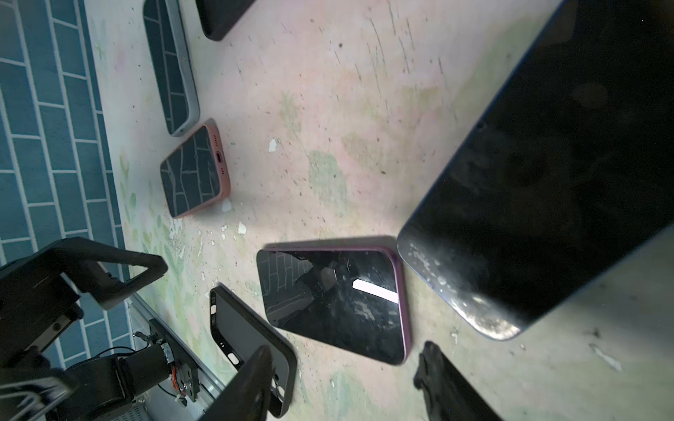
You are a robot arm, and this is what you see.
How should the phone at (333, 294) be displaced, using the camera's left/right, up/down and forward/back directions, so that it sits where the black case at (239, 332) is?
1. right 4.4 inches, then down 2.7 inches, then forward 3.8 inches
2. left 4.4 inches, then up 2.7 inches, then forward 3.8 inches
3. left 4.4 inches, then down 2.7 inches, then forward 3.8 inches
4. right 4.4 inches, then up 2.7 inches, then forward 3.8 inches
3

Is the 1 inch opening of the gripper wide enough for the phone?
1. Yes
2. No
2

